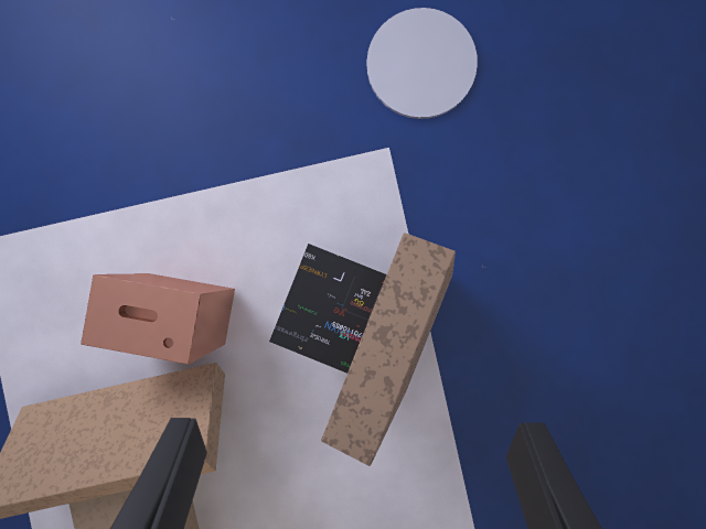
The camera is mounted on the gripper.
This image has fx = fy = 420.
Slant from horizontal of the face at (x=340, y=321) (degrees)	0
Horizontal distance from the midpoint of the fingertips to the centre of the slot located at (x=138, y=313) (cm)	14.6
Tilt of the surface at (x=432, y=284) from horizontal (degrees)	12
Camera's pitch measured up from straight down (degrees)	2
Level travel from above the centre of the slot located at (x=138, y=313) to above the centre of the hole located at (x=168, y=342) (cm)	2.7
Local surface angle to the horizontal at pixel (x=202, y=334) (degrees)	90
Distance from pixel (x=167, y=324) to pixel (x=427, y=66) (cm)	27.4
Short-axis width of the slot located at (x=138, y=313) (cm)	0.8
